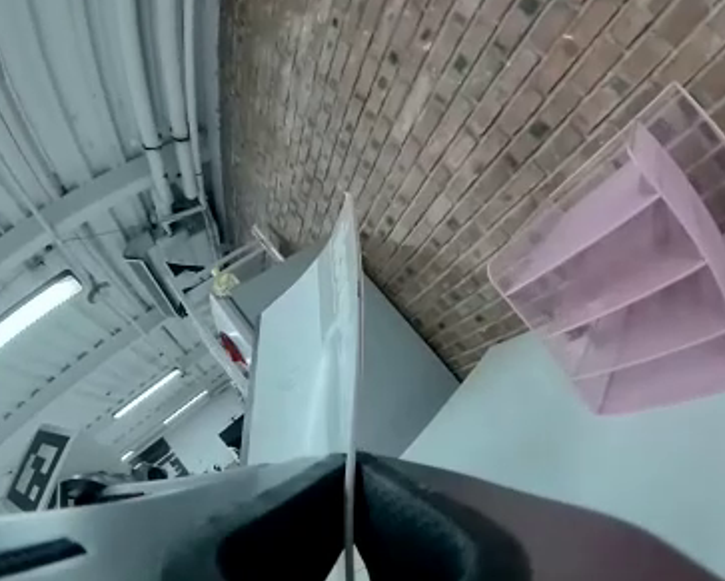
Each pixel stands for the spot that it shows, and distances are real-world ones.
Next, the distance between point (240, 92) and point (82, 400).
about 13.4 feet
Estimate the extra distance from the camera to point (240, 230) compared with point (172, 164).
about 1.8 feet
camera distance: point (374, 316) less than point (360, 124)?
no
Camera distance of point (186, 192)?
about 5.5 feet
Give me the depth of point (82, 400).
about 9.3 feet
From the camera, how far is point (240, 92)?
about 3.9 feet
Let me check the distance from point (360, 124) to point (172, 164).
about 4.3 feet
